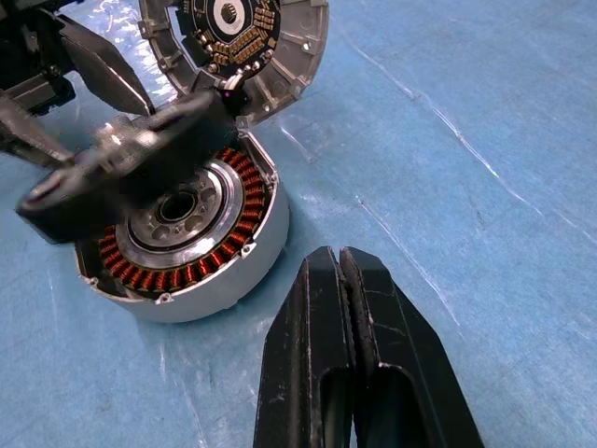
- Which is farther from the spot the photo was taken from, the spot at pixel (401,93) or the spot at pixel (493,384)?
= spot at pixel (401,93)
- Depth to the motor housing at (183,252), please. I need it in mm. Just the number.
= 141
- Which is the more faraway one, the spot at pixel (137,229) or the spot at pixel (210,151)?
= spot at pixel (137,229)
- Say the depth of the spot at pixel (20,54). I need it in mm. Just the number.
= 160
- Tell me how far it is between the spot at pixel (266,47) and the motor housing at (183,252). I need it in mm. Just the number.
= 90
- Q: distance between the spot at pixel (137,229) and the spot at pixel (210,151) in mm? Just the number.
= 63
